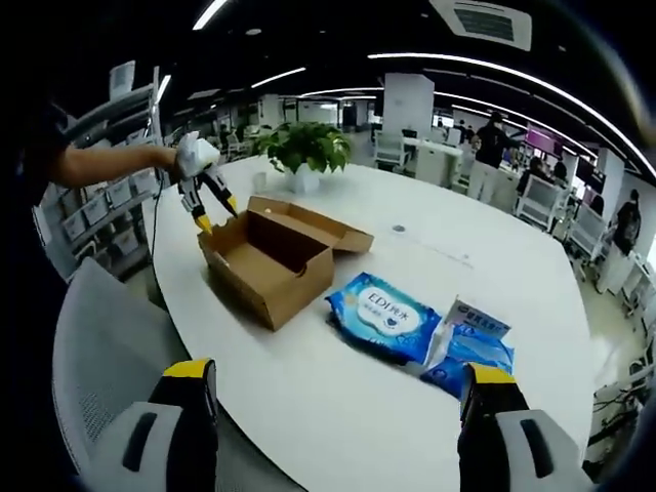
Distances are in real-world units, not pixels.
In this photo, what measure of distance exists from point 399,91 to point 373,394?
5.92 meters

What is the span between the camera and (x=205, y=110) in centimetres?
403.7

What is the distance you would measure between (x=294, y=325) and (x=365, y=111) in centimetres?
600.1

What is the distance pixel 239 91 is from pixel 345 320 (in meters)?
6.83

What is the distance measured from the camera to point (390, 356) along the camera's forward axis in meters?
0.31

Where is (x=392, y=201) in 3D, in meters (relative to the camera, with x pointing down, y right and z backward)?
(-0.236, 0.207, -0.788)

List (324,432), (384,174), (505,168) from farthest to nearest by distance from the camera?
(505,168) → (384,174) → (324,432)

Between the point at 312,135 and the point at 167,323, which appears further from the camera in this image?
the point at 312,135

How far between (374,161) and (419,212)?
2.94 m

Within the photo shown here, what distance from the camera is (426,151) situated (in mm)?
2625

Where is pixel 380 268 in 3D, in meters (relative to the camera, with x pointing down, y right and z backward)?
(0.011, 0.096, -0.476)

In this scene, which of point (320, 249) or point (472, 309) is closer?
point (472, 309)

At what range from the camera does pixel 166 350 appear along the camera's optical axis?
0.27 metres

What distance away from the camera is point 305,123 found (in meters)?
0.68

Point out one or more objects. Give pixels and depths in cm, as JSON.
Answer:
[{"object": "potted green plant", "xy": [302, 149], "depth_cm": 70.2}, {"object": "blue soft wipes pack", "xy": [387, 318], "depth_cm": 32.7}]

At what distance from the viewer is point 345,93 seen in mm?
4451

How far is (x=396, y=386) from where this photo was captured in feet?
0.88

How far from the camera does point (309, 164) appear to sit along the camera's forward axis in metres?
0.71
